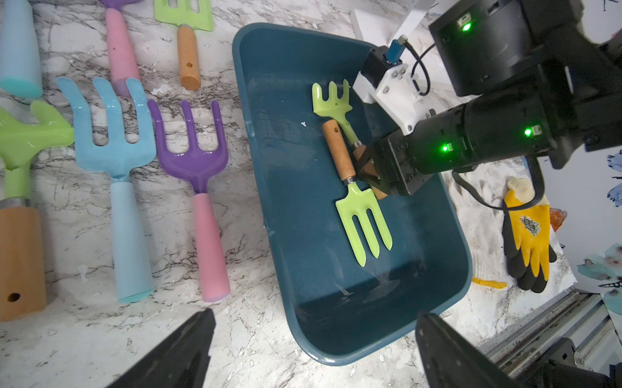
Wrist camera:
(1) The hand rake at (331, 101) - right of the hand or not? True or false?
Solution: true
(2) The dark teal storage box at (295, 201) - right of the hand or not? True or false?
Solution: false
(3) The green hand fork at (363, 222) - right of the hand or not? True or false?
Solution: true
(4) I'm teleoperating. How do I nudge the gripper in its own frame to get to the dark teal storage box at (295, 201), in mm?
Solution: 23 millimetres left / 44 millimetres down / 188 millimetres forward
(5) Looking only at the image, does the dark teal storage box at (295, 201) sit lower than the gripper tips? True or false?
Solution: false
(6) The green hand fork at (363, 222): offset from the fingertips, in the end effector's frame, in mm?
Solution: 70 millimetres right / 80 millimetres down / 198 millimetres forward
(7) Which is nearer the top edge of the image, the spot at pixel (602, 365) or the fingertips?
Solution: the fingertips
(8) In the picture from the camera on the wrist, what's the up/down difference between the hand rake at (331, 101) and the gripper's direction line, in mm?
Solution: 61 millimetres up
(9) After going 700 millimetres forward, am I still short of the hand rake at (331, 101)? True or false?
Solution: false
